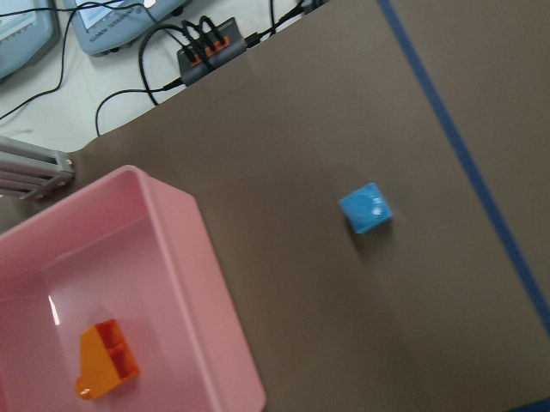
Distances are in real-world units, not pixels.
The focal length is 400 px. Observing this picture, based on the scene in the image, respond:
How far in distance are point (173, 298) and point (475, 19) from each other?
39.0 centimetres

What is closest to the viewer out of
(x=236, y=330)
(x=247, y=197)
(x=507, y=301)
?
(x=507, y=301)

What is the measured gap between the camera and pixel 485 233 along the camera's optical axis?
1.093 feet

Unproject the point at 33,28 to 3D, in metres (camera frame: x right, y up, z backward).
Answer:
(-0.377, 0.273, -0.613)

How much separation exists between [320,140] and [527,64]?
186mm

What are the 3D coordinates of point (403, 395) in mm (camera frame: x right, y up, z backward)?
(108, -163, -338)

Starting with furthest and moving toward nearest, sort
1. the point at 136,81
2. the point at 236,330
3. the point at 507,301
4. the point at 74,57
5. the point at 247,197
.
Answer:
the point at 74,57
the point at 136,81
the point at 247,197
the point at 236,330
the point at 507,301

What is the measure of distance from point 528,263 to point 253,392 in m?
0.255

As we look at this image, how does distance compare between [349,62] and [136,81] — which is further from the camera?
[136,81]

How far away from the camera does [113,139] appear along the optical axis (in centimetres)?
45.1

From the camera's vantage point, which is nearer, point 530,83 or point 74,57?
point 530,83

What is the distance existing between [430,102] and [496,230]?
0.409ft

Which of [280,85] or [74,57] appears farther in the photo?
[74,57]

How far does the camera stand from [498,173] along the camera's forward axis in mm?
335

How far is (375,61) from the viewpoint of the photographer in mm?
375

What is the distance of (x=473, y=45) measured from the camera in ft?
1.151

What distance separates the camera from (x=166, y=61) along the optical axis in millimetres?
570

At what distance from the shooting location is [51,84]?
0.630 meters

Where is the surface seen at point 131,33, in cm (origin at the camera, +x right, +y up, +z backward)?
(-20.3, 24.1, -55.9)

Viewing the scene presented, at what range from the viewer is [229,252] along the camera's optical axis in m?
0.397

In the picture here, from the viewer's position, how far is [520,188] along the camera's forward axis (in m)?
0.329

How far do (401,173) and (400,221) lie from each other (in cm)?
4.3

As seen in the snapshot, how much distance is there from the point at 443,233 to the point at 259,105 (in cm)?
21.4
